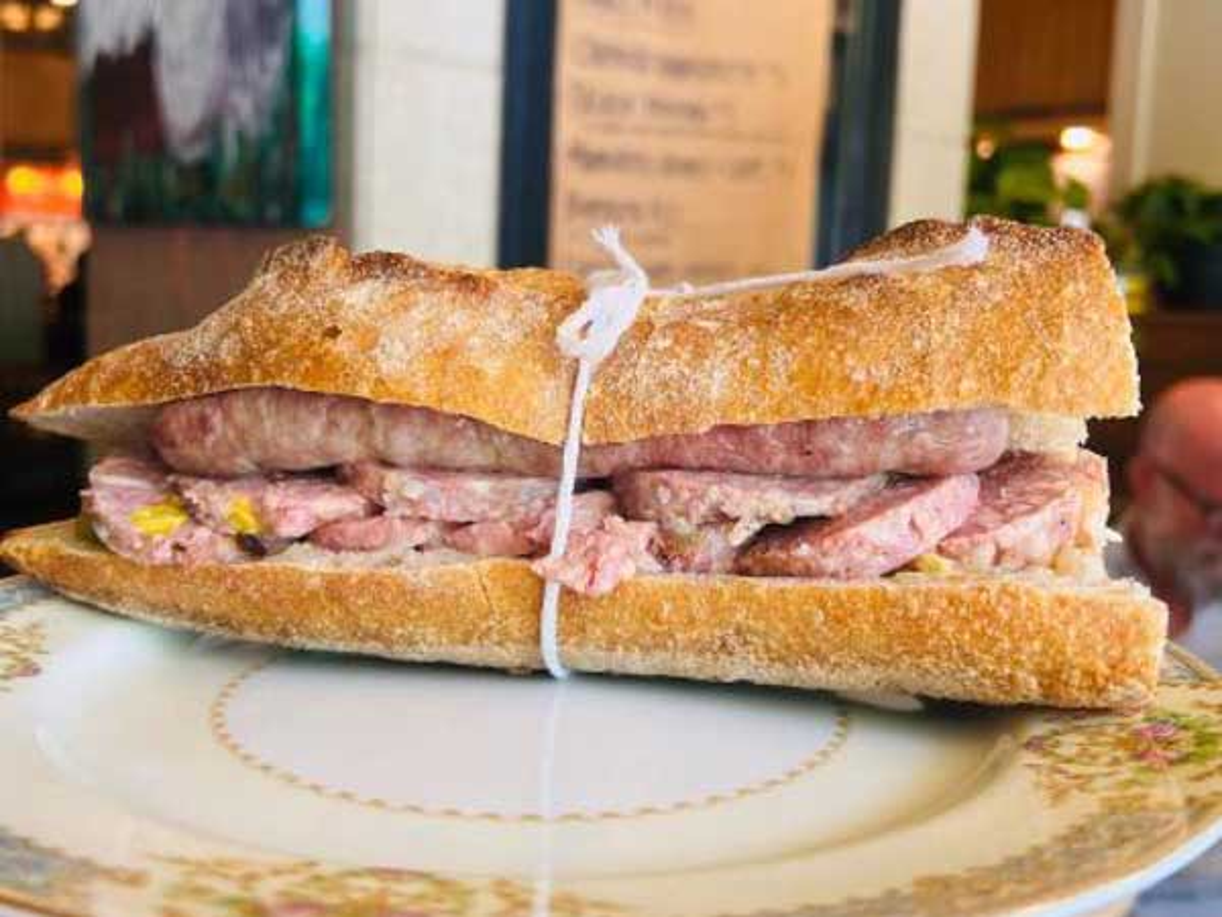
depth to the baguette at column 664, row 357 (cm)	39
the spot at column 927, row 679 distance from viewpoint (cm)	38
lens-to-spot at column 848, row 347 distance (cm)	38
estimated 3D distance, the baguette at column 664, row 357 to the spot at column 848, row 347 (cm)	3
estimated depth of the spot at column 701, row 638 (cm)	38
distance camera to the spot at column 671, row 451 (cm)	39
